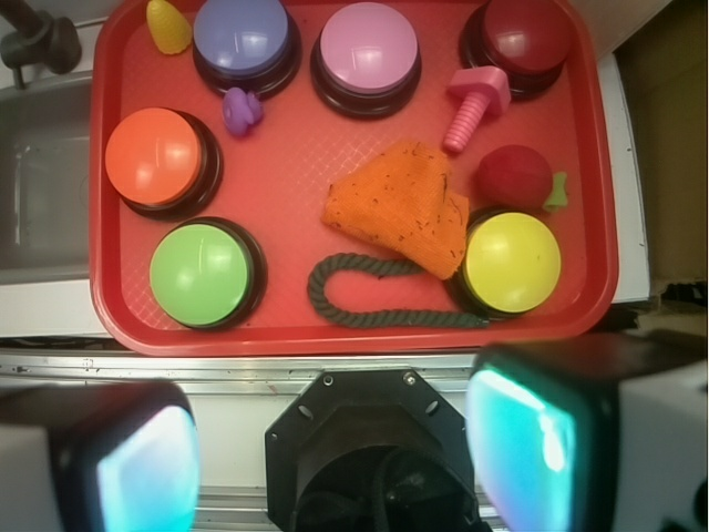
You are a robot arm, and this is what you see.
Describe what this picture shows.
A red tray beside a sink holds six round colored buttons on black bases, an orange cloth, a dark rope, a pink bolt and a few small toys, with an open gripper at the bottom edge.
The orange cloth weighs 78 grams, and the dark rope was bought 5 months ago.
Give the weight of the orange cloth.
78 grams
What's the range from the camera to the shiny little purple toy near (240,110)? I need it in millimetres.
That's 273 mm.
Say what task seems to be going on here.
The gripper is positioned over a tray of buttons and small toys, perhaps to press or pick one up, but the exact task isn't clear.
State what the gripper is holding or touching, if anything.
The gripper's jaws are open and don't appear to be holding or touching anything.
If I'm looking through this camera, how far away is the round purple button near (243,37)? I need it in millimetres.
258 mm.
